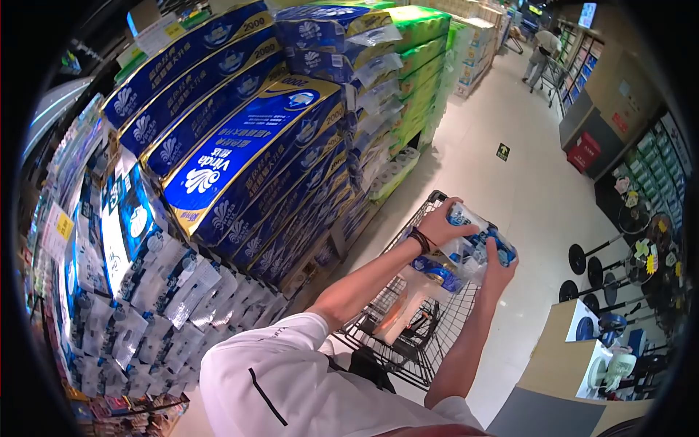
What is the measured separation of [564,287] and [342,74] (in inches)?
91.23

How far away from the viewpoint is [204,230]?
1.335 feet

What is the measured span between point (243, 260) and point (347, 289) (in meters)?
0.38

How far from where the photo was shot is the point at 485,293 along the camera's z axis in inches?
15.11

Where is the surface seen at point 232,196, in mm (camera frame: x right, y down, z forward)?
(-275, -70, 435)

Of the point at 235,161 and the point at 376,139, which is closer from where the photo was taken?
the point at 235,161

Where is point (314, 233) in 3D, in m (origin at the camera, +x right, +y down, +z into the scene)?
(-0.182, 0.021, 0.944)

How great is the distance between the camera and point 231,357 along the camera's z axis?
18.5 centimetres

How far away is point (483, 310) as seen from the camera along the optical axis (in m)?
0.37

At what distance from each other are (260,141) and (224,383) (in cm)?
47.9

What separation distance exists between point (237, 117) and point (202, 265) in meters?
0.41

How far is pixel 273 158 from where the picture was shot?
48.7 cm

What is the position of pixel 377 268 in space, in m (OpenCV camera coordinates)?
(0.039, 0.078, 0.430)

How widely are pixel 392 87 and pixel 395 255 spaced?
0.60 metres

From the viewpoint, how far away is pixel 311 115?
1.658 ft

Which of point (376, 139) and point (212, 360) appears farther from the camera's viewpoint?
point (376, 139)

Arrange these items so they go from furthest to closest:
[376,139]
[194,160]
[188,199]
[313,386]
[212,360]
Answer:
[376,139] → [194,160] → [188,199] → [313,386] → [212,360]

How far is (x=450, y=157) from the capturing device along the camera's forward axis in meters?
1.92

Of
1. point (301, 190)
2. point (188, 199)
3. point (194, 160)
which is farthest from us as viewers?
point (301, 190)

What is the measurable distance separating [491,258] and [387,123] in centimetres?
66.8

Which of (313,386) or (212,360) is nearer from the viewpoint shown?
(212,360)

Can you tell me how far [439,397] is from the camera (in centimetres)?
34.6

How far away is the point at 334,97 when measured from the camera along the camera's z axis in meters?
0.54
